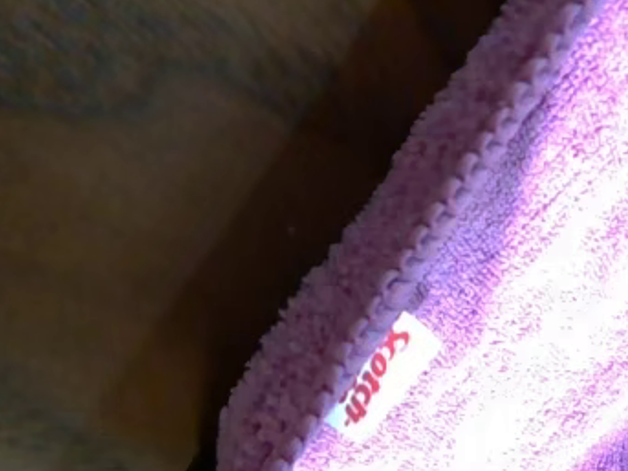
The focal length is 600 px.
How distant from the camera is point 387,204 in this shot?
0.269 feet

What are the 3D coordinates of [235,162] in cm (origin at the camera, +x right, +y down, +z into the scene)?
(-0.9, -0.8, 6.9)

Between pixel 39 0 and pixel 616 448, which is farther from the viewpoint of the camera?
pixel 616 448

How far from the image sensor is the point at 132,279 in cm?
6.8

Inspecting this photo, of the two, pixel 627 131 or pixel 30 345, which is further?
pixel 627 131

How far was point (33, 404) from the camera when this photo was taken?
0.222 ft

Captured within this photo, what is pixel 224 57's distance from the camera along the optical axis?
0.061 m

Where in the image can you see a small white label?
[378, 374]

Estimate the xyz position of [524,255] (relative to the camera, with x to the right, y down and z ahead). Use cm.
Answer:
(3.7, 0.4, 11.3)

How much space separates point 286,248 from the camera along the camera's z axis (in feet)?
0.265

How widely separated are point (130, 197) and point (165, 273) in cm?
1.2

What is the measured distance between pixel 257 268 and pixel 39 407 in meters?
0.033

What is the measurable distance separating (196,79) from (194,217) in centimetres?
1.6

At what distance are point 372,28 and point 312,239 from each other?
0.028m

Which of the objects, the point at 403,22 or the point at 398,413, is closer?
the point at 403,22

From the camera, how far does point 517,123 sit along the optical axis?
79mm

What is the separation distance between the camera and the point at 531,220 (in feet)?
0.356

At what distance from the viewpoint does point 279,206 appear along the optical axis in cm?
7.6
